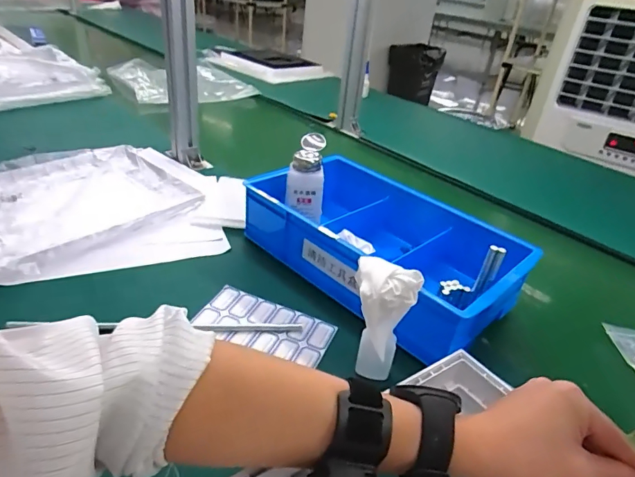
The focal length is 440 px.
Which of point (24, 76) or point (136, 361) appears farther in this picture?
point (24, 76)

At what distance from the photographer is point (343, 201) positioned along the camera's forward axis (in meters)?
0.70

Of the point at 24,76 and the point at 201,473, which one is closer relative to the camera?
the point at 201,473

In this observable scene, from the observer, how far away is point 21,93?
39.60 inches

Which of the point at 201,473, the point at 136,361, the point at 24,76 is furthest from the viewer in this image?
the point at 24,76

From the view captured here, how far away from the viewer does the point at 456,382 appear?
396 millimetres

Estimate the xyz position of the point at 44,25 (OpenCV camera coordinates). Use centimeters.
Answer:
(-126.7, -98.6, 204.5)

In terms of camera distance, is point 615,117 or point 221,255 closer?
point 221,255

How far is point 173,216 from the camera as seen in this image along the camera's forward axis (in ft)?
2.13

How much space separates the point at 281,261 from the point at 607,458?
0.39m

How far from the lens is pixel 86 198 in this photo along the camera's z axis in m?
0.68

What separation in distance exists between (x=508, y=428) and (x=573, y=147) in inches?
44.16

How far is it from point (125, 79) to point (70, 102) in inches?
8.12

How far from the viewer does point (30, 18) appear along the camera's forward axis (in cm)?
213.4

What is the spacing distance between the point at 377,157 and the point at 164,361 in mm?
798

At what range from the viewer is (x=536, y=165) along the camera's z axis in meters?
1.25

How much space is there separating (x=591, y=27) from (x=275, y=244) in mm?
1029

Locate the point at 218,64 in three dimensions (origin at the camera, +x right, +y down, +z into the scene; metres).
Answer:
(-0.337, -0.594, 1.501)

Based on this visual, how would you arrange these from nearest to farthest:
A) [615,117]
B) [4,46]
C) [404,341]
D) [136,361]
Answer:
[136,361], [404,341], [615,117], [4,46]

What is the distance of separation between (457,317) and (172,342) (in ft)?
0.88

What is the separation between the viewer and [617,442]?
0.958 ft

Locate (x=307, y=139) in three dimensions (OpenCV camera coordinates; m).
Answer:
(-0.014, -0.135, 0.604)

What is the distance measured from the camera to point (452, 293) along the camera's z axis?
1.548 ft
